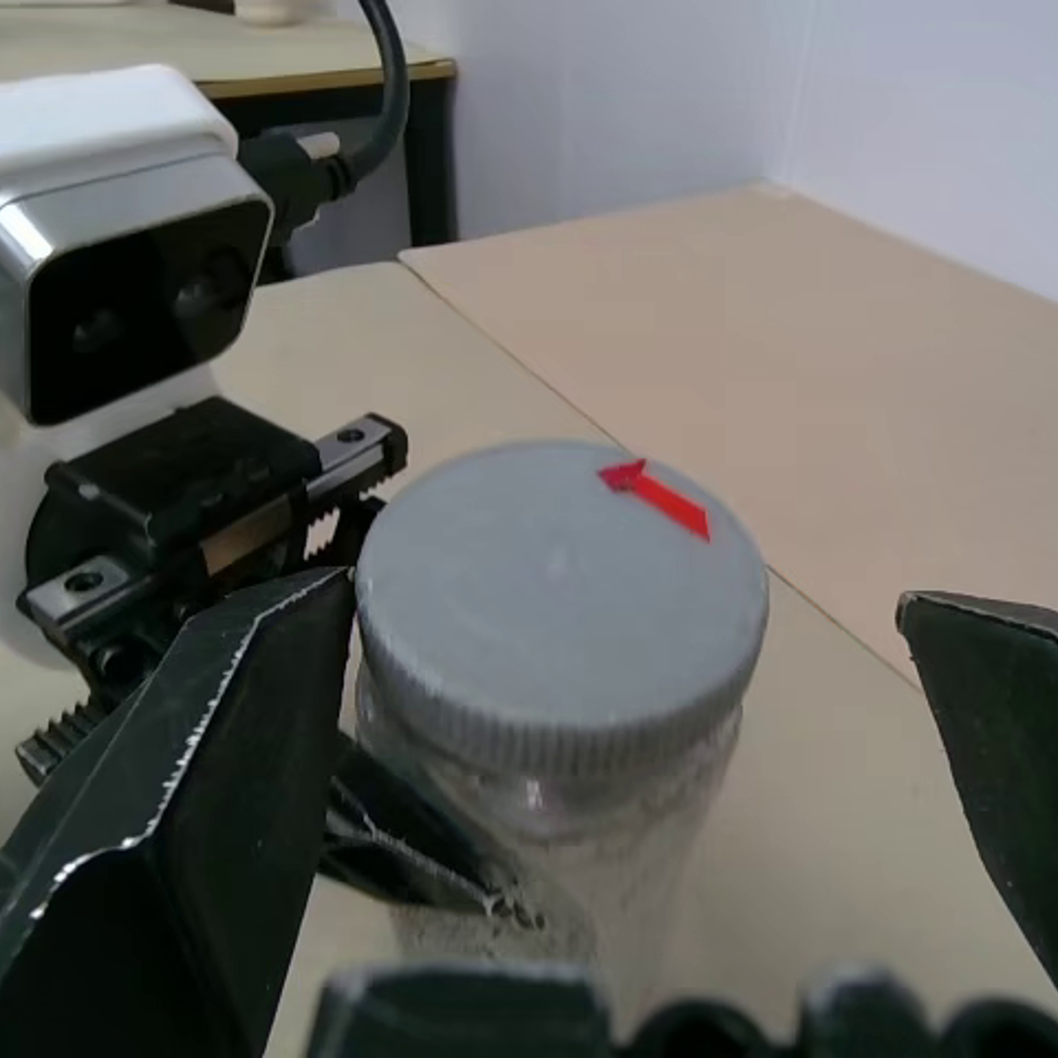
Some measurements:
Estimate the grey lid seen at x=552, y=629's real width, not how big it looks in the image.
about 4.9 centimeters

